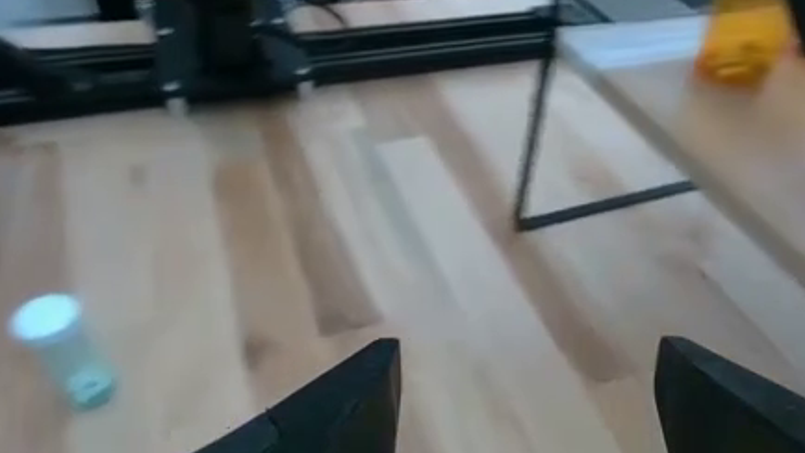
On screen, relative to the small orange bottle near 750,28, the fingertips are lower.
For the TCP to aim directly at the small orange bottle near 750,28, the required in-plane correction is 12 cm to the right and 6 cm up.
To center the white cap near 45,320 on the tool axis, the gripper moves 21 cm to the left and 6 cm down.
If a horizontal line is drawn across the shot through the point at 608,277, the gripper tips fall below it.
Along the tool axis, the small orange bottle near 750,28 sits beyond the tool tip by 21 cm.
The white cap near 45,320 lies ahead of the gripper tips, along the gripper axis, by 15 cm.
